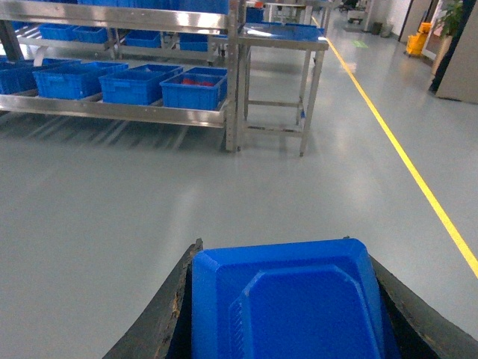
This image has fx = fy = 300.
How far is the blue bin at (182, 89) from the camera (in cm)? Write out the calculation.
Real span ≈ 35.9 cm
Opposite edges: (162, 88), (220, 93)
Span in the image = √((220 - 162)² + (93 - 88)²) = 58 px
Depth = focal length · real span / span in the image = 300 · 35.9 / 58 = 185.7 cm
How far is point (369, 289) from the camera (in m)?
0.07
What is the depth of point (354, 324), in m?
0.07
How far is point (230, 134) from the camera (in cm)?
214.0
